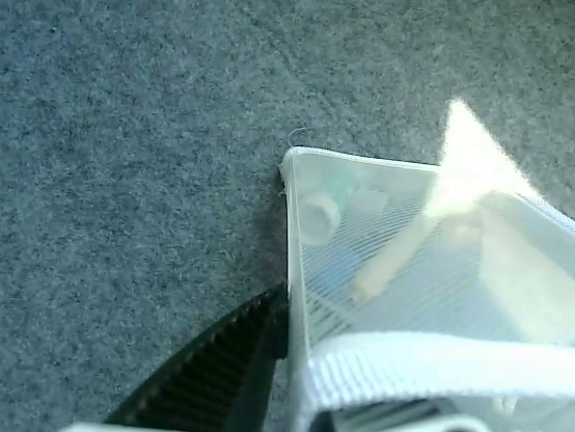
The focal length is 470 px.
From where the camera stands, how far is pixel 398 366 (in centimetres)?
9.4

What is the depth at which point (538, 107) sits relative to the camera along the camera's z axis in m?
0.296

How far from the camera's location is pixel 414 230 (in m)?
0.261

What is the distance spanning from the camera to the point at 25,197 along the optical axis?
270 mm

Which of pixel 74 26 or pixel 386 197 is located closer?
pixel 386 197

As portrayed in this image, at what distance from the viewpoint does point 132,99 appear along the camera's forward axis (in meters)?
0.284

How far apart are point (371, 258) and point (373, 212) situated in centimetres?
2.6

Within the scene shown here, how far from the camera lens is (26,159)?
0.274m

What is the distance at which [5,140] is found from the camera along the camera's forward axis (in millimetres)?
276

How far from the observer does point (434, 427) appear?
0.076m

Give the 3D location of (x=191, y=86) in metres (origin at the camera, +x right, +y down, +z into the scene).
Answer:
(-0.058, -0.078, 0.288)

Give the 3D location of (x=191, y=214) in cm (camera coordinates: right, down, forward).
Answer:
(-5.5, -0.1, 27.2)

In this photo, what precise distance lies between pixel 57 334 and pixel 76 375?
0.024 meters

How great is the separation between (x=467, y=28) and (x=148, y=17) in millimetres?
202

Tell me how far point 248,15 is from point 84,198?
15.0 centimetres

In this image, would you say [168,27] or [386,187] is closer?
[386,187]

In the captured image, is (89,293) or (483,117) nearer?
(89,293)
